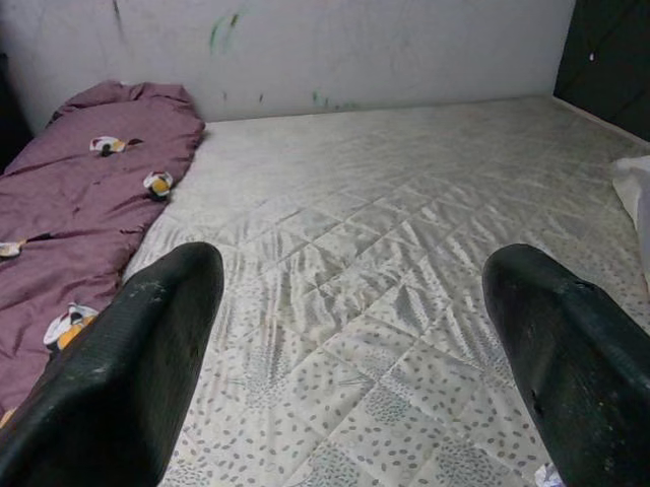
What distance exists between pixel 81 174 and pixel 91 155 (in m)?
0.089

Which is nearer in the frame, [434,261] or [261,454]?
[261,454]

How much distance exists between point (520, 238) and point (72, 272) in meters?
0.744

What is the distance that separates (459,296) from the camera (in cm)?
61.0

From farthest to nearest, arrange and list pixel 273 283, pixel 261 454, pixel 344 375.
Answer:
pixel 273 283
pixel 344 375
pixel 261 454

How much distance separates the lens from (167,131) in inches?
43.49

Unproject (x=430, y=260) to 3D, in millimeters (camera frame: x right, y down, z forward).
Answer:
(169, 28, 685)

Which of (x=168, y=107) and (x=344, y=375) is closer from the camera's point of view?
(x=344, y=375)

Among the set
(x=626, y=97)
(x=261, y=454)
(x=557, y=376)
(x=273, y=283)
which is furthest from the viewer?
(x=626, y=97)

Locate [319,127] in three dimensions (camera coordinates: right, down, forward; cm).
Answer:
(-2.5, -34.2, 121.8)

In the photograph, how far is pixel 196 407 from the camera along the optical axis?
0.480 metres

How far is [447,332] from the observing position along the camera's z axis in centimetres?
55.5

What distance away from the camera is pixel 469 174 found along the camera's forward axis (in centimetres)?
93.9

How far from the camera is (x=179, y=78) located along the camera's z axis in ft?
4.081

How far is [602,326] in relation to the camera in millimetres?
62

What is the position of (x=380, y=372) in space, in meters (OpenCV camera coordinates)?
(0.064, 0.159, 0.508)

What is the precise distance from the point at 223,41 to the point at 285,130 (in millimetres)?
319

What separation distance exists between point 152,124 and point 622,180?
3.626 ft

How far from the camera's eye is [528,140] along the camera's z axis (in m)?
1.077

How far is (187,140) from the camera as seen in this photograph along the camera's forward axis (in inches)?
42.95

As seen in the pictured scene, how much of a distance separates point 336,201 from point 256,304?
0.324 meters

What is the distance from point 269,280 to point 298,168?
408 millimetres
